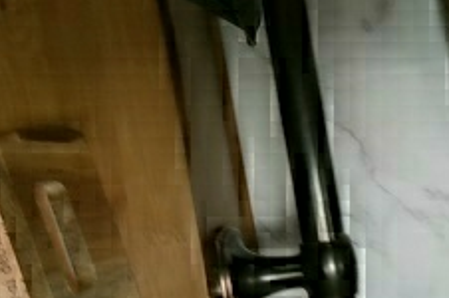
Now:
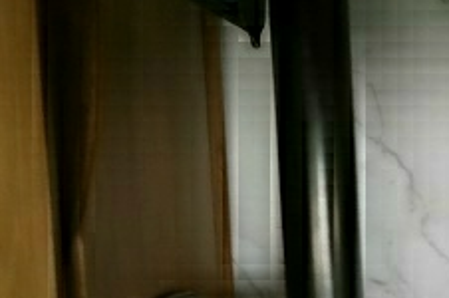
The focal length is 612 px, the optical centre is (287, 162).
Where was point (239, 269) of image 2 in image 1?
[257, 219]
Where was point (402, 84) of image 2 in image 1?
[347, 86]
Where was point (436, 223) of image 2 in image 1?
[380, 172]
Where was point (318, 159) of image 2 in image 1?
[309, 130]
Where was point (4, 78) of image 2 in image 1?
[154, 101]
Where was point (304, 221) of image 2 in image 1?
[306, 165]
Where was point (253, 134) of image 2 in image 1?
[255, 129]
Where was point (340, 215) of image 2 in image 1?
[325, 160]
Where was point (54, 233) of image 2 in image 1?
[187, 176]
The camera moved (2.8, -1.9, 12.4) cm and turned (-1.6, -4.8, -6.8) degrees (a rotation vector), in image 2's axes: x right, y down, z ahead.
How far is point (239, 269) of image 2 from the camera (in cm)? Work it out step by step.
In image 1: (257, 219)
Lens distortion: small
Without the rotation = (257, 219) rotated by (1.6, 4.8, 6.8) degrees = (303, 201)
Disparity in y = 201 − 269 = -68 px
Pixels from centre = 201 − 162 = 39 px
Depth = (focal length × move down − pixels from centre × move ahead) ÷ disparity = (612 × (-1.9) − 39 × 12.4) ÷ (-68) = (-1162.8 − 483.6) ÷ (-68) = -1646.4 ÷ (-68) = 24.2 cm
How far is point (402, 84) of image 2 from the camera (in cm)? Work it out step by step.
In image 1: (347, 86)
Lens distortion: small
Without the rotation = (347, 86) rotated by (1.6, 4.8, 6.8) degrees = (409, 78)
Disparity in x = 409 − 402 = 7 px, too small to triangulate
Depth by eye ≈ 23.3 cm
